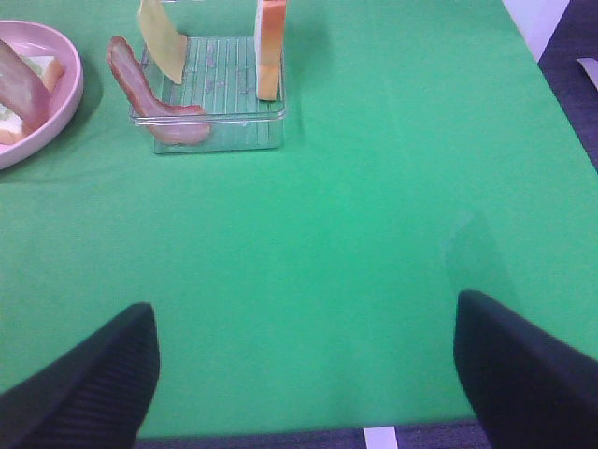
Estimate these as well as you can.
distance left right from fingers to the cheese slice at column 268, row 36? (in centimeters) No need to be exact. 2 cm left.
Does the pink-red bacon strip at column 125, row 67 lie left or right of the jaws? Left.
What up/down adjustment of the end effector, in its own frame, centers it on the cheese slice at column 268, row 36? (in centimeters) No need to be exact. 7 cm up.
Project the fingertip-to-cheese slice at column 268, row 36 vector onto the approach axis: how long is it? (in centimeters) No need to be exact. 33 cm.
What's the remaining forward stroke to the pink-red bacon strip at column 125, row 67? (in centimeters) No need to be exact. 31 cm.
